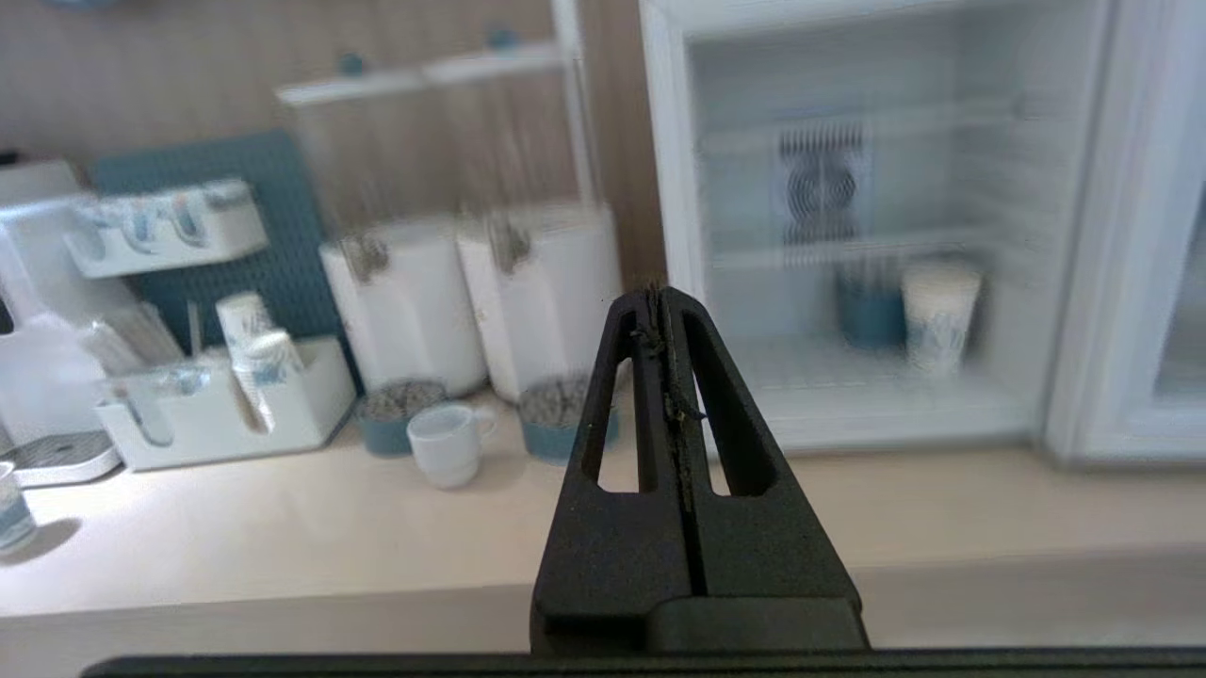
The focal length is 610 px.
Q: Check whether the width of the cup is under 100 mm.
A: yes
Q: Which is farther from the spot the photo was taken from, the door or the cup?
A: Probably the cup.
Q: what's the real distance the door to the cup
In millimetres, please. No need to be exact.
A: The distance is about 659 mm.
